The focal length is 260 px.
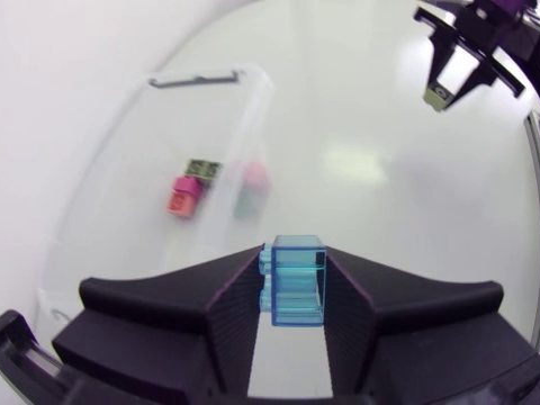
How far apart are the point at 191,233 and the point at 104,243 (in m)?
0.188

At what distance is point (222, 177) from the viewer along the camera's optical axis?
170 mm

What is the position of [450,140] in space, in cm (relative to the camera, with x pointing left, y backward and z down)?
(-29.4, -33.2, -9.8)

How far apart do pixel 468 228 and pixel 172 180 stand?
0.459m

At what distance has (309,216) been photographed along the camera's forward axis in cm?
33.2

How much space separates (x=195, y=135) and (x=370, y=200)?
31.2 centimetres

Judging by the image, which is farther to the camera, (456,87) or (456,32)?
(456,87)

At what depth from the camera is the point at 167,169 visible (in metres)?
0.413

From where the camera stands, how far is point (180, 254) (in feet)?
1.133

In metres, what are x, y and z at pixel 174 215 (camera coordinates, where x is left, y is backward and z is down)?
(0.146, -0.373, 0.021)

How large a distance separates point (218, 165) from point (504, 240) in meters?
0.445

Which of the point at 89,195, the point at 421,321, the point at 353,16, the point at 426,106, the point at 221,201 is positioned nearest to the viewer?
the point at 421,321

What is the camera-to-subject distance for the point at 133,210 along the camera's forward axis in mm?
394

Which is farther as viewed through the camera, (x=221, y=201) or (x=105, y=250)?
(x=105, y=250)

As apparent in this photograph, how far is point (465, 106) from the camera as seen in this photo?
0.350 meters

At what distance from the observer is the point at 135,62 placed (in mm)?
496

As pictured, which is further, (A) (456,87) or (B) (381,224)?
(A) (456,87)

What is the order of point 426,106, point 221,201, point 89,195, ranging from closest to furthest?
point 221,201
point 426,106
point 89,195

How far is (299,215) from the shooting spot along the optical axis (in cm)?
33.6

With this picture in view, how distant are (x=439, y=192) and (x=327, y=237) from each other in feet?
0.578

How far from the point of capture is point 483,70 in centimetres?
18.6

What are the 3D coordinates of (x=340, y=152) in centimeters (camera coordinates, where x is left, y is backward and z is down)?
(-10.4, -36.2, -7.4)

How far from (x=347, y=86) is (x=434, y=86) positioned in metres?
0.196
